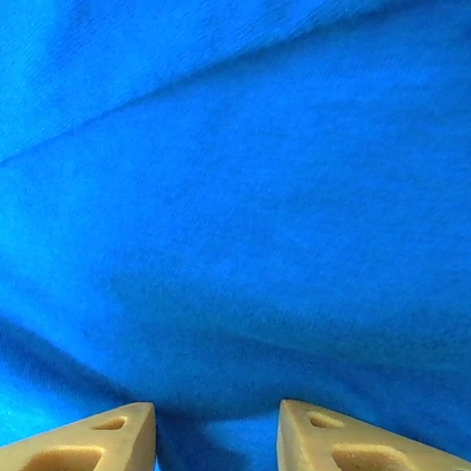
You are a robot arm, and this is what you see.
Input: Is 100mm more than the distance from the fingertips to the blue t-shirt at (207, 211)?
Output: Yes
